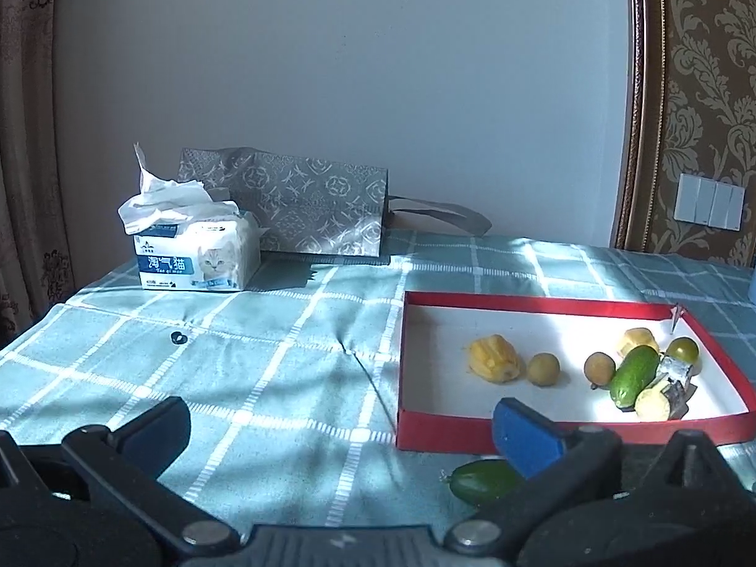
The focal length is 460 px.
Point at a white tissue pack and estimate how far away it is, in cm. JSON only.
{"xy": [193, 240], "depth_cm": 48.8}
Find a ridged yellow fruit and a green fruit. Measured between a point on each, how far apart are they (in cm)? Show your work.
Ridged yellow fruit: pixel (496, 360), depth ≈ 34.5 cm
Green fruit: pixel (636, 371), depth ≈ 31.0 cm
Gap across the image ≈ 11.5 cm
Depth gap = 34.5 − 31.0 = 3.5 cm
Distance = √(gap across the image² + depth gap²) = √(11.5² + 3.5²) = 12.0 cm
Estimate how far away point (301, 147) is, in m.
0.869
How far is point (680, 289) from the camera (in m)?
0.531
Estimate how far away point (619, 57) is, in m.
0.644
